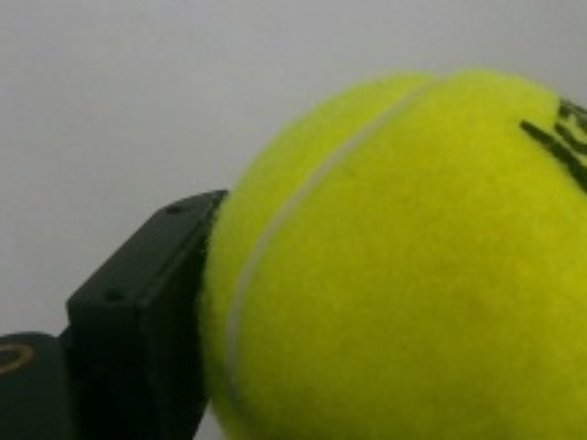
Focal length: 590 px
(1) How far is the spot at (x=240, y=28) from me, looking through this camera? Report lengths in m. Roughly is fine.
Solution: 0.16m
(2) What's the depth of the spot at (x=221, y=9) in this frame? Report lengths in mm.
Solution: 167mm
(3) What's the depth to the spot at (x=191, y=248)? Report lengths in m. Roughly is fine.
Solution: 0.09m
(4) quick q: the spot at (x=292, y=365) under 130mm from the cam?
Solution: yes
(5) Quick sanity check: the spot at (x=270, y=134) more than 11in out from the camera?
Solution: no
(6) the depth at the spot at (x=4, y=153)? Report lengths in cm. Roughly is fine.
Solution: 17cm
